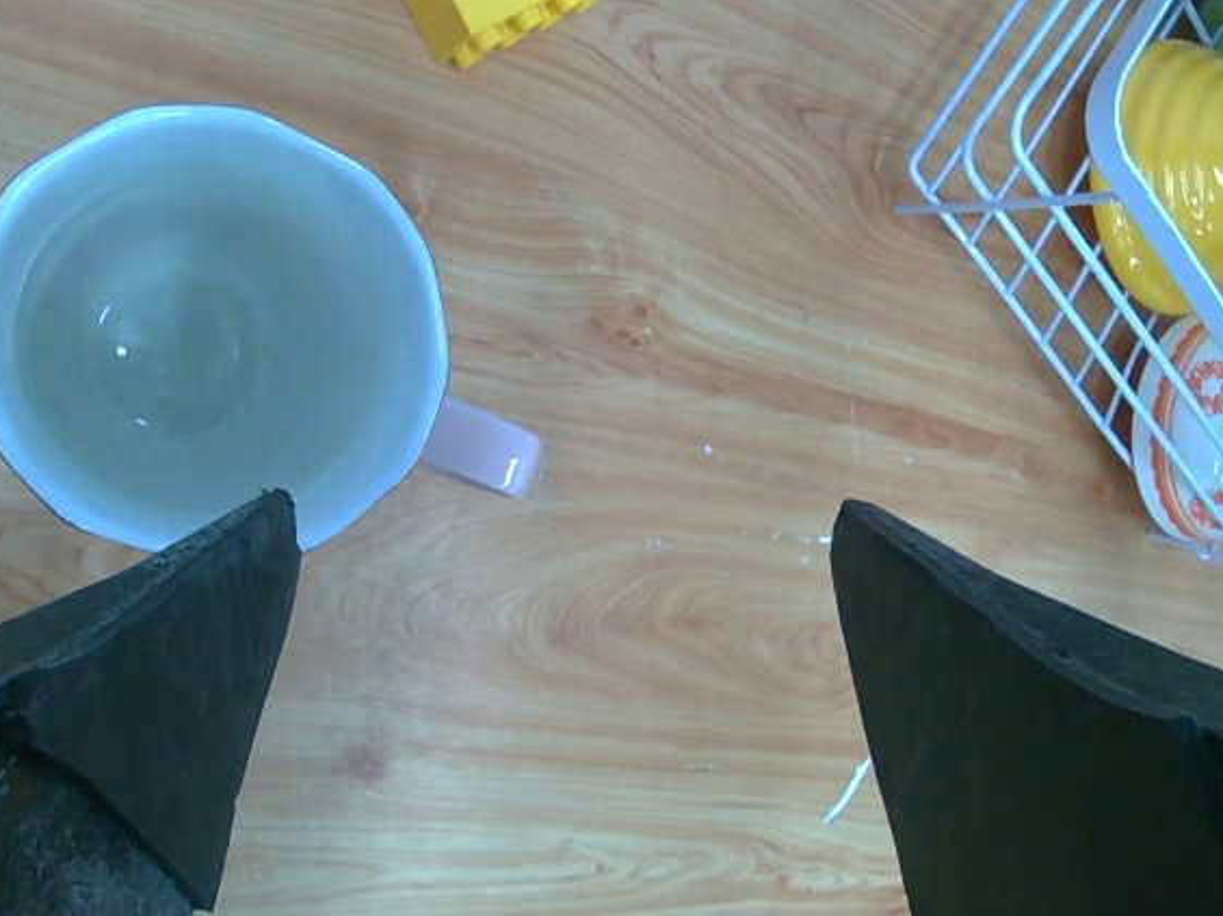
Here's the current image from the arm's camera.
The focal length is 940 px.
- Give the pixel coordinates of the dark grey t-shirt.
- No dark grey t-shirt in view
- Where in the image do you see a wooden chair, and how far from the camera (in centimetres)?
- Not in view
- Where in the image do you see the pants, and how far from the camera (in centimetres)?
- Pants not found
